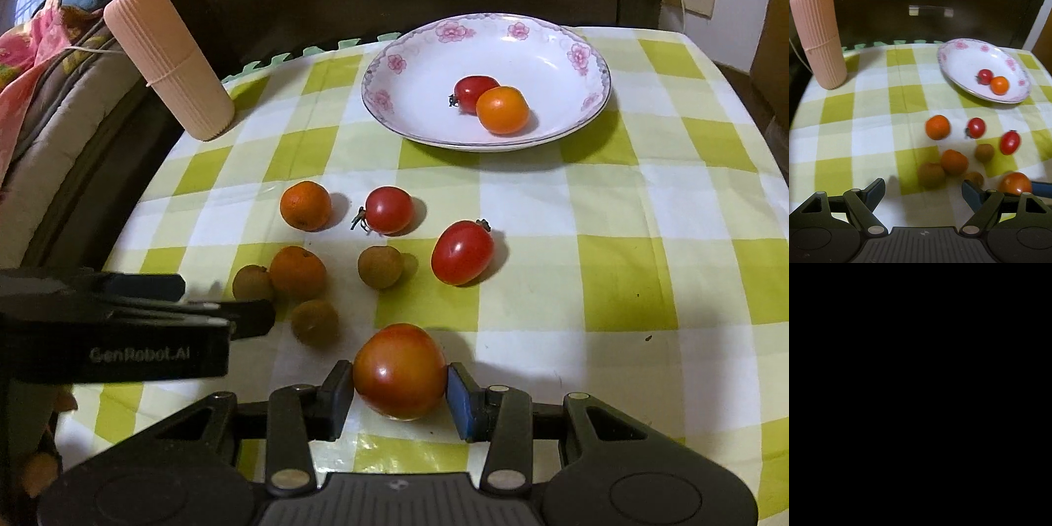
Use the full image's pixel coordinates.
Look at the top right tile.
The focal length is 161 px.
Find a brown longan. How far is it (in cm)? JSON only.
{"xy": [931, 177], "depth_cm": 17.1}
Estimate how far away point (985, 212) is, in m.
0.073
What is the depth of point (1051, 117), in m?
0.255
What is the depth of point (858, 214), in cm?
7.2
